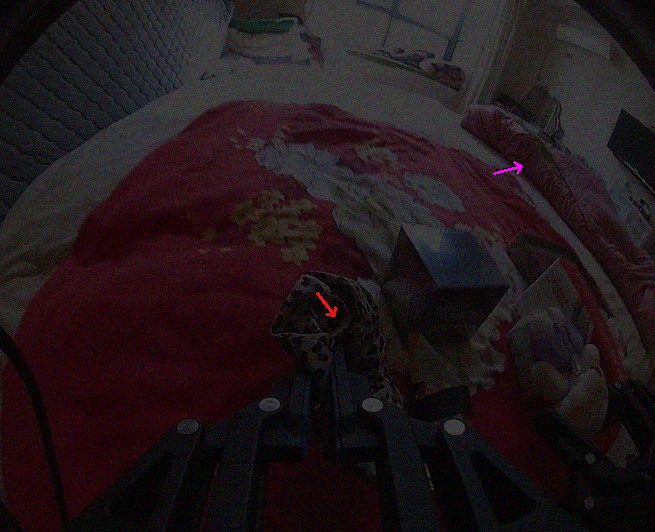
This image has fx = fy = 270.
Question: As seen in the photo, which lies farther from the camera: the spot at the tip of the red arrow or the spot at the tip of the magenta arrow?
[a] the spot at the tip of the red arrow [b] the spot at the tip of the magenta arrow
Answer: b

